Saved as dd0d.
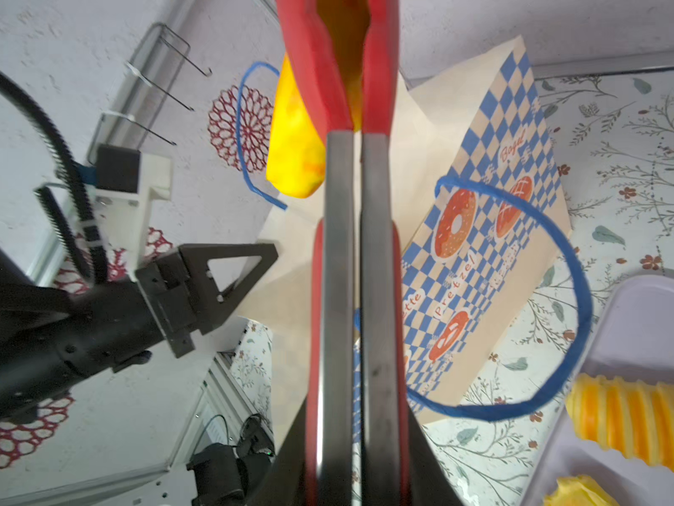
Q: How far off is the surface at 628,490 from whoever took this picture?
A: 251 mm.
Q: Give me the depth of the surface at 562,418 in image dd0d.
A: 294 mm.
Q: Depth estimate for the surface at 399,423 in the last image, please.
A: 60 mm.
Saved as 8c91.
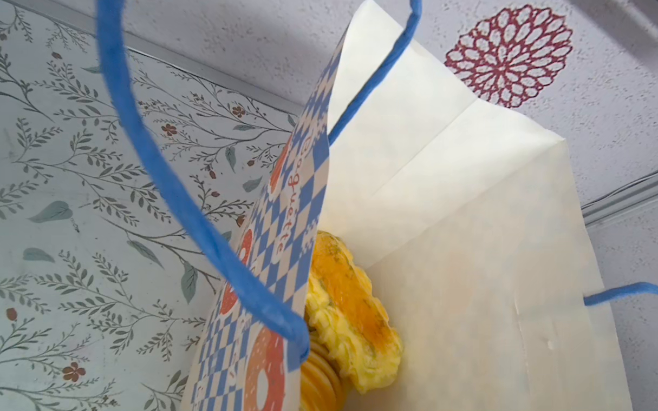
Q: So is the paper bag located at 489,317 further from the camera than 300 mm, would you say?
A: No.
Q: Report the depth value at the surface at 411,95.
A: 218 mm.
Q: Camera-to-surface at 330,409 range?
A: 259 mm.
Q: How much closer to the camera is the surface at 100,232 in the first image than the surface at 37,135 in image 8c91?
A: 136 mm.
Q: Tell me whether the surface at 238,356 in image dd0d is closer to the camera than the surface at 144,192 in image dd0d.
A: No.
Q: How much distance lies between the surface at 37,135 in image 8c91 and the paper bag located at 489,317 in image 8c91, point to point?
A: 419 mm.
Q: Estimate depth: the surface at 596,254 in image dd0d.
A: 313 mm.
